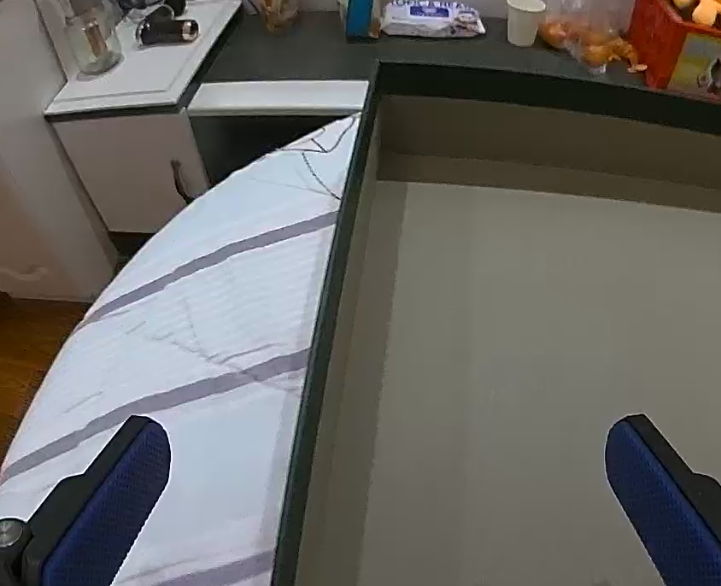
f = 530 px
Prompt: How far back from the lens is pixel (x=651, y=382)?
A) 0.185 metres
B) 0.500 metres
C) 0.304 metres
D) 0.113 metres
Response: A) 0.185 metres

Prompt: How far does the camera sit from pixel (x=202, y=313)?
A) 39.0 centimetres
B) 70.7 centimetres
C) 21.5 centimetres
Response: C) 21.5 centimetres

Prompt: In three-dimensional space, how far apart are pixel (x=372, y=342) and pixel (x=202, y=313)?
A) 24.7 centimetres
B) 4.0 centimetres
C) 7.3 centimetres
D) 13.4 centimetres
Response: C) 7.3 centimetres

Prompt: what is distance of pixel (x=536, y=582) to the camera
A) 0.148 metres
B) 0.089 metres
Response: A) 0.148 metres

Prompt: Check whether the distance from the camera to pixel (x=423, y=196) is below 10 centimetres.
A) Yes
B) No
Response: B) No

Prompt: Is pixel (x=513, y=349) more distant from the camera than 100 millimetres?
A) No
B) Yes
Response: B) Yes

